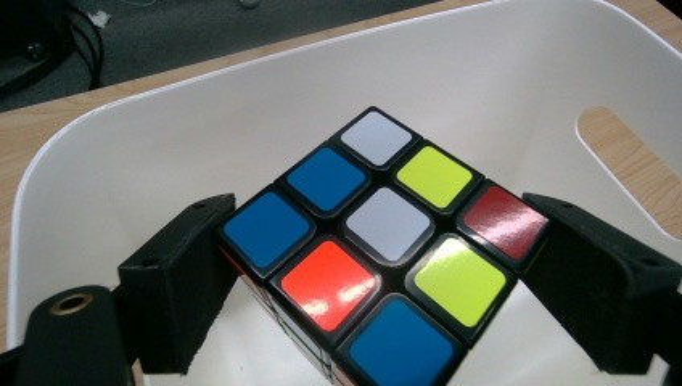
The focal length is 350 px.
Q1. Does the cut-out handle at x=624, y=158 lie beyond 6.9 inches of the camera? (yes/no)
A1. Yes

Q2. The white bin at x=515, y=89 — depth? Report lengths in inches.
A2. 8.3 inches

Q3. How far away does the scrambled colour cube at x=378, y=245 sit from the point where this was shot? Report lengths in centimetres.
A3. 7.4 centimetres

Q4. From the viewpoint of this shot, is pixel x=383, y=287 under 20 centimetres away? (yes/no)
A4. Yes

